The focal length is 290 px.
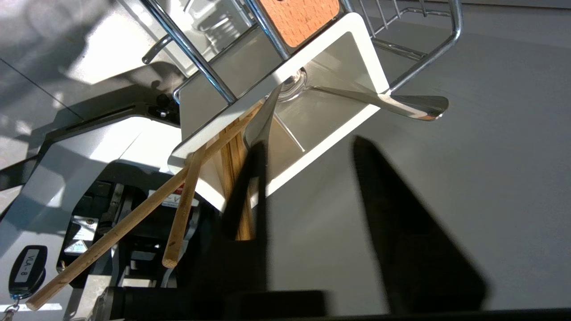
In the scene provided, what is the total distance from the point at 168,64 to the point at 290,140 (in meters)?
0.558

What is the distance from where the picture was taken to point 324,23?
0.180 metres

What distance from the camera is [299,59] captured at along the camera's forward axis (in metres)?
0.184

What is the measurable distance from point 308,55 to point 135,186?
0.481m

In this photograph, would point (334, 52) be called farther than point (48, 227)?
No

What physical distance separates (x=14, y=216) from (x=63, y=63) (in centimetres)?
32.5

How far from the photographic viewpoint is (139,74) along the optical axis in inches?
26.17

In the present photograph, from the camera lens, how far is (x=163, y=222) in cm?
66.0

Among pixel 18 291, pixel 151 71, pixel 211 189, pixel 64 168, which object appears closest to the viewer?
pixel 211 189

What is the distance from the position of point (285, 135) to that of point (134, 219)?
136 millimetres

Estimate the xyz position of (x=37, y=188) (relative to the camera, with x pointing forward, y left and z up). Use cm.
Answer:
(48.9, 42.6, -4.2)

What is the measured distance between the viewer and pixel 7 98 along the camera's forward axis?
0.607 meters

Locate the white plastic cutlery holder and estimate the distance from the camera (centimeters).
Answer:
[356, 40], 18.7 centimeters

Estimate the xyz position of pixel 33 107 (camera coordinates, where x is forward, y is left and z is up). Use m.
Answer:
(0.628, 0.556, 0.124)

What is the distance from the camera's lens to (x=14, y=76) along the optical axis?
59.3cm

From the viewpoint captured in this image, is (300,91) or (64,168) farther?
(64,168)

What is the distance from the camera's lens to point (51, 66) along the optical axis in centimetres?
60.4

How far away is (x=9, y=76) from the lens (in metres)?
0.591
